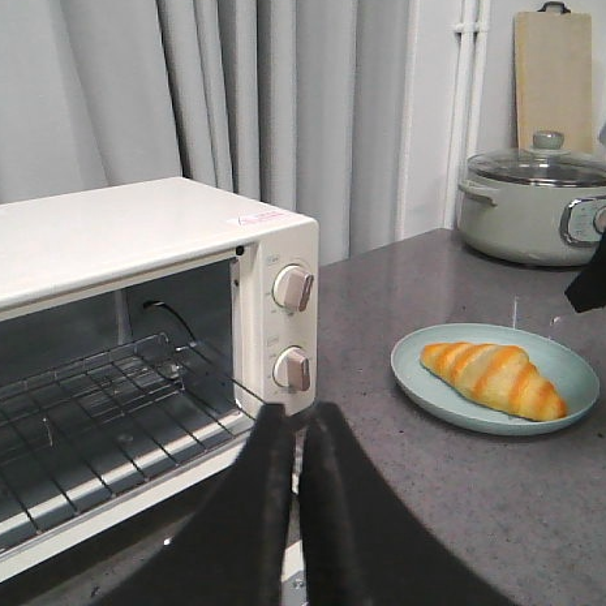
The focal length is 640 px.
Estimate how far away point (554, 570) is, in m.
0.444
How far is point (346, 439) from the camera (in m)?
0.097
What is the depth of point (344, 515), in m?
0.077
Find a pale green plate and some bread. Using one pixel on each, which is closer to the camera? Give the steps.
Pale green plate: at (558, 364), depth ≈ 68.6 cm
Bread: at (498, 377), depth ≈ 60.7 cm
Compare the depths: 60.7 < 68.6
Closer: bread
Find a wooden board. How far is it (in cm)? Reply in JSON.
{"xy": [553, 39], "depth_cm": 122.5}
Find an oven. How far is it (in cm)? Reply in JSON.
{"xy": [89, 346], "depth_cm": 60.9}
